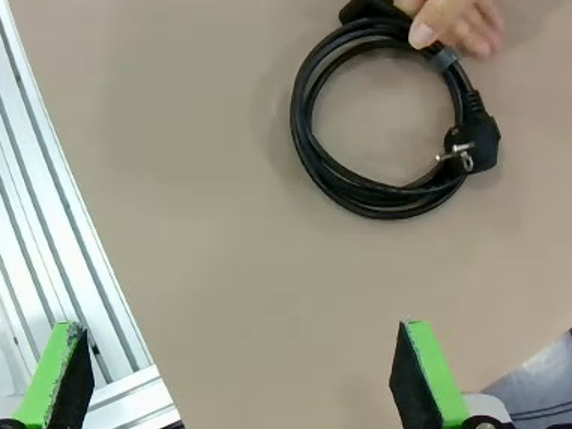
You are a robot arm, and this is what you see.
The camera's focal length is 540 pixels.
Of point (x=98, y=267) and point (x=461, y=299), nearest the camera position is point (x=461, y=299).
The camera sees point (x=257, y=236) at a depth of 38 centimeters.
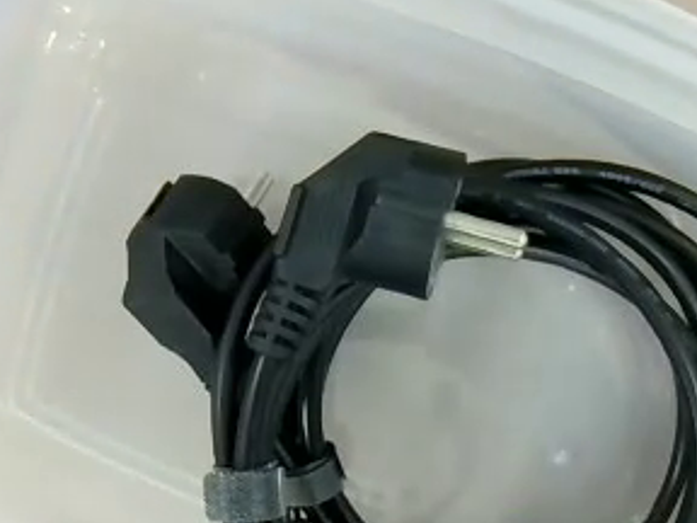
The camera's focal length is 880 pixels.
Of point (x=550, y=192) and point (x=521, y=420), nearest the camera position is point (x=550, y=192).
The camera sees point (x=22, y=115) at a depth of 27 centimeters.
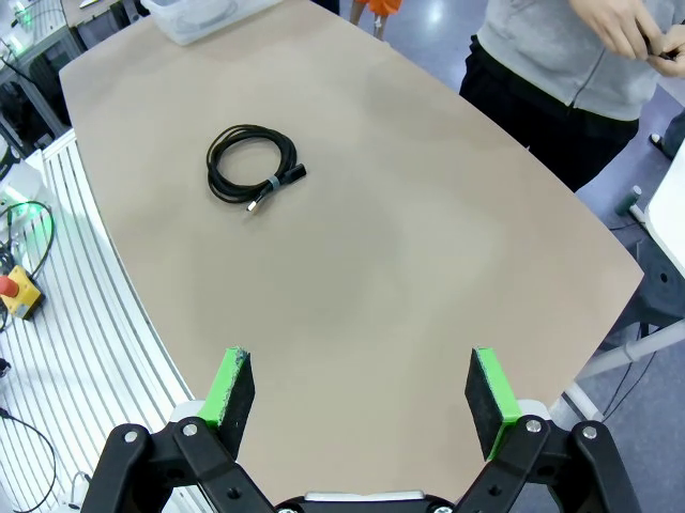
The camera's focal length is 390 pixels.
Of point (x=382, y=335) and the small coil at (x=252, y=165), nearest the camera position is point (x=382, y=335).
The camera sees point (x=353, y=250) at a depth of 49 centimeters.
